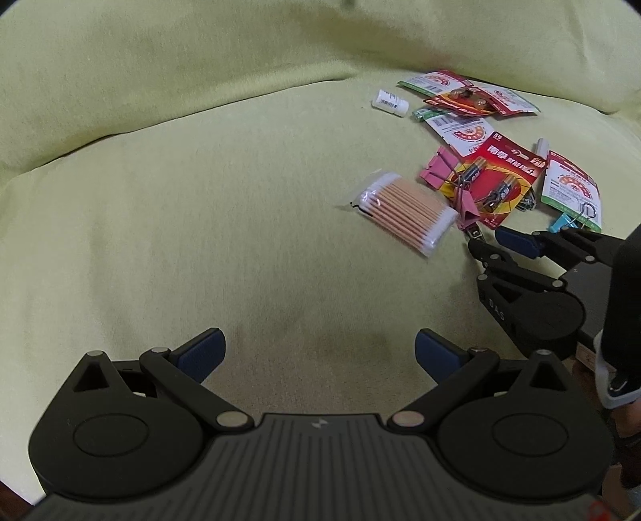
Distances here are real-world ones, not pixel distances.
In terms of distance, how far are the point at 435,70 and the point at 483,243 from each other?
0.39 m

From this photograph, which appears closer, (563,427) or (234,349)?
(563,427)

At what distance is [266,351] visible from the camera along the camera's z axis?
0.607 ft

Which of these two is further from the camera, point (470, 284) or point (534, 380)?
point (470, 284)

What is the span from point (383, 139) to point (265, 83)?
0.21 meters

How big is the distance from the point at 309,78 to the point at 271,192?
0.858 ft

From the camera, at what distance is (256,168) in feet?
0.92

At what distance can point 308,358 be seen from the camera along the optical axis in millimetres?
182

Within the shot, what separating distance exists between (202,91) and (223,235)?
11.10 inches

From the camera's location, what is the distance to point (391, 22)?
32.0cm

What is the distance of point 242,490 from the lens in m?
0.04

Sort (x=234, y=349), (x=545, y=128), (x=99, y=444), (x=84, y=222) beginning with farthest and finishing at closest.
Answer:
(x=545, y=128), (x=84, y=222), (x=234, y=349), (x=99, y=444)

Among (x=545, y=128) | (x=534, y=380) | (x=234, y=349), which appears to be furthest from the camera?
(x=545, y=128)

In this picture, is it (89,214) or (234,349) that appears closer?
(234,349)

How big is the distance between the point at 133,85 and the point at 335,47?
0.31 metres

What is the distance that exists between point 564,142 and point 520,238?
28.1cm

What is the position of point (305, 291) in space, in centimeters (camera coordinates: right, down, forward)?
(-1.4, 1.2, 20.6)

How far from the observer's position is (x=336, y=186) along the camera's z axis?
0.859 ft

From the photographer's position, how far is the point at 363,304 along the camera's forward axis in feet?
0.66

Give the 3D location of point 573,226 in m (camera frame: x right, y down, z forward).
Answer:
(0.222, -0.044, 0.203)

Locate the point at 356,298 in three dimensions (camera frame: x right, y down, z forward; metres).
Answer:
(0.021, 0.016, 0.203)

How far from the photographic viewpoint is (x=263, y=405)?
16.7 cm

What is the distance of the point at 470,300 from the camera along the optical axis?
198 millimetres
